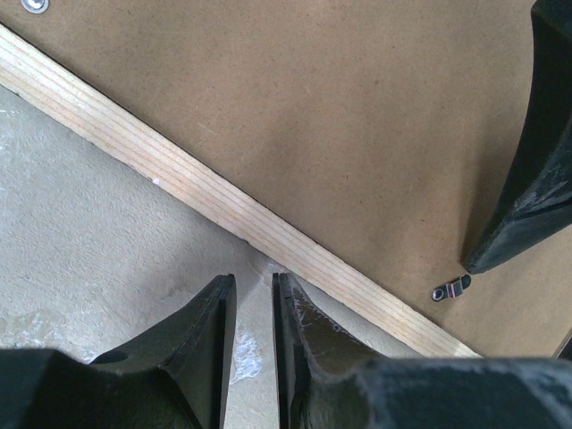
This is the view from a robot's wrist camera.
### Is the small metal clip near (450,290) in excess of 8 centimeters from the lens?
yes

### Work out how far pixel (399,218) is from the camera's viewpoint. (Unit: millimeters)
168 millimeters

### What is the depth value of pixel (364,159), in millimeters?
158 millimeters

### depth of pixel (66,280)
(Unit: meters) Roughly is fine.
0.14 meters

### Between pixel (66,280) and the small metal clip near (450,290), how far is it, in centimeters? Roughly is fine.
17 centimeters

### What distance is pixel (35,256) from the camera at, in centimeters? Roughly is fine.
13 centimeters

